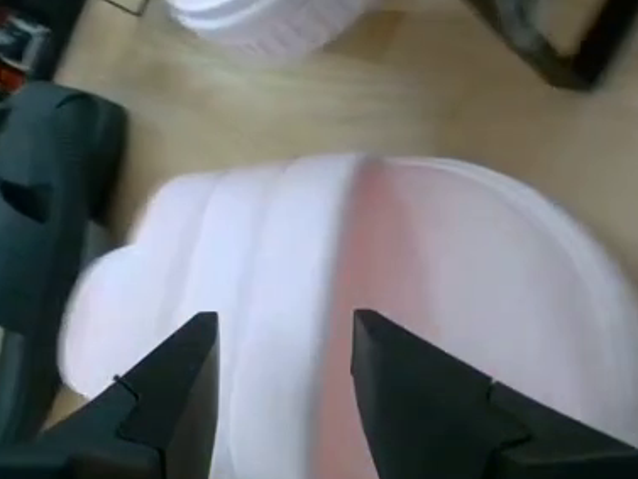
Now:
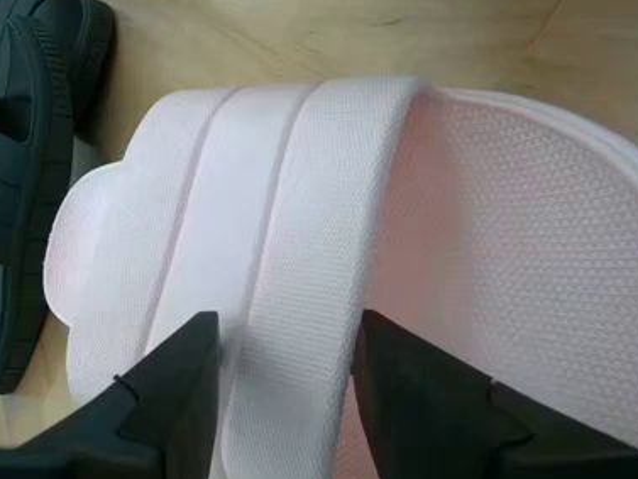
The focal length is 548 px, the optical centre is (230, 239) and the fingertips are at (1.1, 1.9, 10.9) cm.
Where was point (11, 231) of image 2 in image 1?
[31, 302]
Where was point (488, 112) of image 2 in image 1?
[425, 171]
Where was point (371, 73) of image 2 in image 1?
[335, 151]
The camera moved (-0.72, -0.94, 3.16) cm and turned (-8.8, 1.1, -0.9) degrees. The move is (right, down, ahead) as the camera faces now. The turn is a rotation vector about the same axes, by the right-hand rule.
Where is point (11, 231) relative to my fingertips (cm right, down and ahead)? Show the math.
Same point in image 1: (31, 302)
Lens distortion: small, but the shift is too small to rely on once the turn is undone
Estimated depth ≈ 29.2 cm
Right of the camera = (x - centre x) × depth / focal length = (11 - 230) × 29.2 / 548 = -11.7 cm
Down from the camera = (y - centre y) × depth / focal length = (231 - 239) × 29.2 / 548 = -0.4 cm
From the fingertips = (right, down, depth) - fingertips = (-11.7, -0.4, 29.2) - (1.1, 1.9, 10.9) = (-12.8, -2.3, 18.3) cm
Between the fingers? no
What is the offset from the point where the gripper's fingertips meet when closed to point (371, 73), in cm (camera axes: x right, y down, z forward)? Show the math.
Same point in image 1: (335, 151)
Lens distortion: small
Without the rotation = (335, 151) rotated by (8.8, -1.1, 0.9) degrees = (330, 64)
Disparity in x = 330 - 371 = -41 px
Pixels from centre = 330 - 230 = 100 px
Depth = (focal length × move right - pixels from centre × move ahead) / disparity = (548 × (-0.72) - 100 × 3.16) / (-41) = (-394.56 - 316) / (-41) = -710.56 / (-41) = 17.3 cm
Right of the camera = (x - centre x) × depth / focal length = (371 - 230) × 17.3 / 548 = 4.5 cm
Down from the camera = (y - centre y) × depth / focal length = (73 - 239) × 17.3 / 548 = -5.2 cm
From the fingertips = (right, down, depth) - fingertips = (4.5, -5.2, 17.3) - (1.1, 1.9, 10.9) = (3.4, -7.1, 6.4) cm
Between the fingers? no
